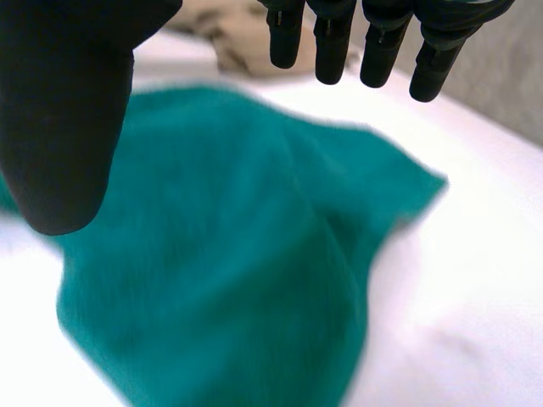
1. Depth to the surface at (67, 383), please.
The camera is 17.2 cm from the surface at (67, 383).
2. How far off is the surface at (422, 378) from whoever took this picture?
About 20.7 cm from the camera.
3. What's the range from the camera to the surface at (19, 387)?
Looks like 16.7 cm.
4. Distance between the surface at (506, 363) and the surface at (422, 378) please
Around 6.9 cm.
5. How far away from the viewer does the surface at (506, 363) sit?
I'd say 22.6 cm.
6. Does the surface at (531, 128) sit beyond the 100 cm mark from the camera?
no
